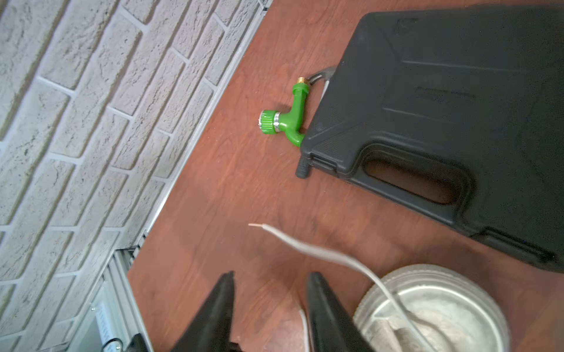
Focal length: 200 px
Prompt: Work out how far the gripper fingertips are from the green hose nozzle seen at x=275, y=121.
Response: roughly 25.5 cm

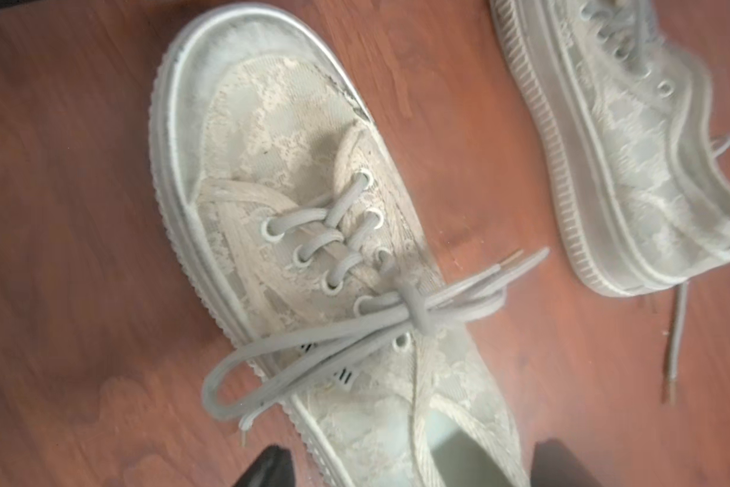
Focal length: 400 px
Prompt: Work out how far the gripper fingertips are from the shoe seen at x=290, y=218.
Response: roughly 9.2 cm

